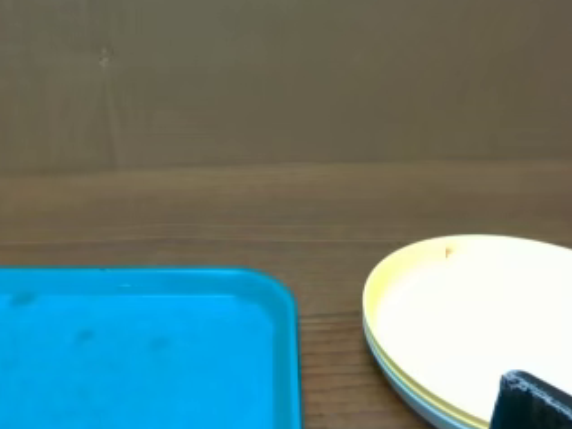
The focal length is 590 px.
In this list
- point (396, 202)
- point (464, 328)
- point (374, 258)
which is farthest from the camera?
point (396, 202)

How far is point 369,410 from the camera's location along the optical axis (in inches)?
13.19

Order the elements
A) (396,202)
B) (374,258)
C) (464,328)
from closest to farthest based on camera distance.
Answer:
(464,328) < (374,258) < (396,202)

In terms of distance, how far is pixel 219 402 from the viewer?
1.100 ft

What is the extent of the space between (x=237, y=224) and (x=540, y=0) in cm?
35.3

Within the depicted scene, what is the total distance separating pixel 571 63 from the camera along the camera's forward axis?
59.9 centimetres

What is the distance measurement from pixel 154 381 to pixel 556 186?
1.367 ft

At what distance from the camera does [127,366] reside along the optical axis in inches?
14.09

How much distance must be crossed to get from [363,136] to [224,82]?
0.156 metres

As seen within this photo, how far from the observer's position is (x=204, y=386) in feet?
1.135

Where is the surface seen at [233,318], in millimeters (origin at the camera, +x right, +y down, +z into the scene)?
(-37, 70, 402)

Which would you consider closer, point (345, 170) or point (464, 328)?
point (464, 328)

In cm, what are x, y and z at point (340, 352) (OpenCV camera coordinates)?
(3.2, 8.5, 37.6)

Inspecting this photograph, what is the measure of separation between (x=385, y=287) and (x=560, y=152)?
349 millimetres

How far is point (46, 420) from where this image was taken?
1.046ft

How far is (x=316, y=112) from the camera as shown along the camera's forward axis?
0.615m

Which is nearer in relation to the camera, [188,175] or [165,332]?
[165,332]

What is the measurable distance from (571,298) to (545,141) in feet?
0.909

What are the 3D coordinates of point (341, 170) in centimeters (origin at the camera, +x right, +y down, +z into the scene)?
(5.5, -4.6, 61.3)

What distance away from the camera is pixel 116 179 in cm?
60.7

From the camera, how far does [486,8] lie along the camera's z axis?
57.4cm

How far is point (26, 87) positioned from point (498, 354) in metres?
0.511

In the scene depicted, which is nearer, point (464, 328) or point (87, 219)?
point (464, 328)
